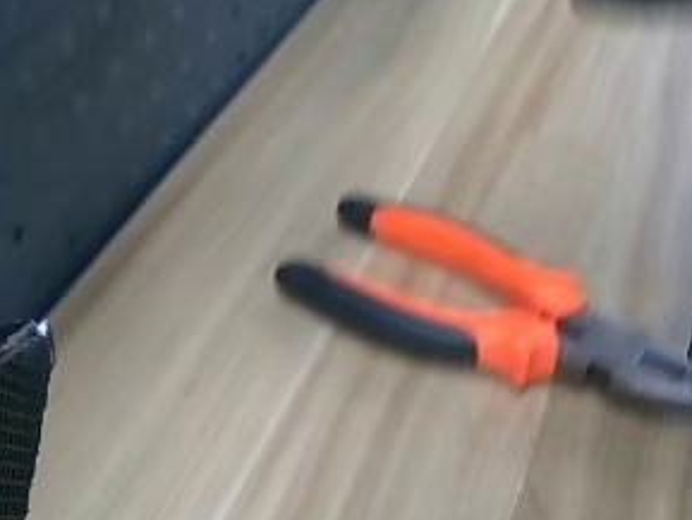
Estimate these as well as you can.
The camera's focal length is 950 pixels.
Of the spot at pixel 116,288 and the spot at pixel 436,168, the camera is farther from the spot at pixel 436,168.
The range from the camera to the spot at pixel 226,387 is 31.6 cm.
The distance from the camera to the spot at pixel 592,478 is 29.2 cm.
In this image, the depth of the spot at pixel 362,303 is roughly 32.6 cm.
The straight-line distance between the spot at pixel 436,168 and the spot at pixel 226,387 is 14.1 cm.
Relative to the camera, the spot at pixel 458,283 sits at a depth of 35.1 cm.
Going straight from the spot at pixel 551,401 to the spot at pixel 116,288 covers 16.0 cm.
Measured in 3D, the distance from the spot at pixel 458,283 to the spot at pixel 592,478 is 9.0 cm.
